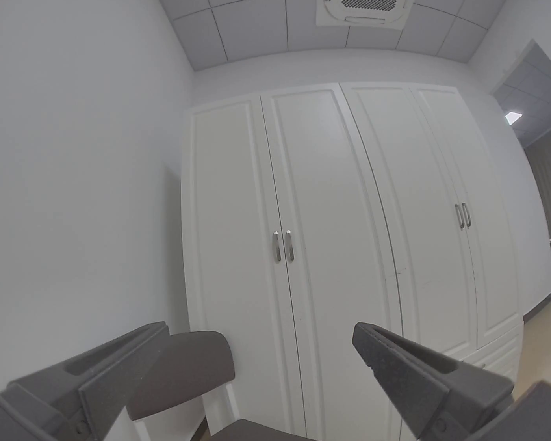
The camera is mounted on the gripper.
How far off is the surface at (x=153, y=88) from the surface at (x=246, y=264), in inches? 46.3 inches.
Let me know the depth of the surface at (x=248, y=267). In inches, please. 28.3 inches.
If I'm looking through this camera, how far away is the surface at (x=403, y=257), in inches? 27.3 inches.
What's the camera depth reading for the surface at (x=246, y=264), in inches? 28.4 inches.
